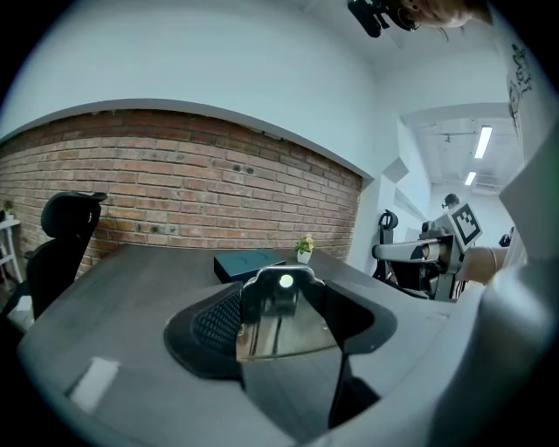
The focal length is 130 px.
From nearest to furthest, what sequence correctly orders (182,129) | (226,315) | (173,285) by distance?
(226,315), (173,285), (182,129)

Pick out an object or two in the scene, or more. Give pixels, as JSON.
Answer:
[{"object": "clip", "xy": [280, 319]}]

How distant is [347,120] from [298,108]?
1.387 feet

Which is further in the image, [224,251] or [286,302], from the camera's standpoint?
[224,251]

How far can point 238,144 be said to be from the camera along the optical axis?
60.4cm

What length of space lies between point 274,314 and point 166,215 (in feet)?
2.258

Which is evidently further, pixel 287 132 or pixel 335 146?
pixel 335 146

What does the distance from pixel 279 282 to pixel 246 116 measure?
66.2 cm

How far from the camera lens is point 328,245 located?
3.404ft

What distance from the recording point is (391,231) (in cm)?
103.7

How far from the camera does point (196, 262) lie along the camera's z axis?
0.480 meters

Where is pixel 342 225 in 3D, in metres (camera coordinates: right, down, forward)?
(0.540, 0.044, 1.075)

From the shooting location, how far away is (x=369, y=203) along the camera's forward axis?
1.059m

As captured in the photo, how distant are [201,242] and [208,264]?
17.7 cm

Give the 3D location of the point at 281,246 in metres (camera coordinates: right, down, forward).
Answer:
(0.009, 0.166, 0.829)

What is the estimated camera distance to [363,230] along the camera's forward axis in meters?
1.097

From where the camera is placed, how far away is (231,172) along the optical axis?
24.32 inches

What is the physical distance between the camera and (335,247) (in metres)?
1.086
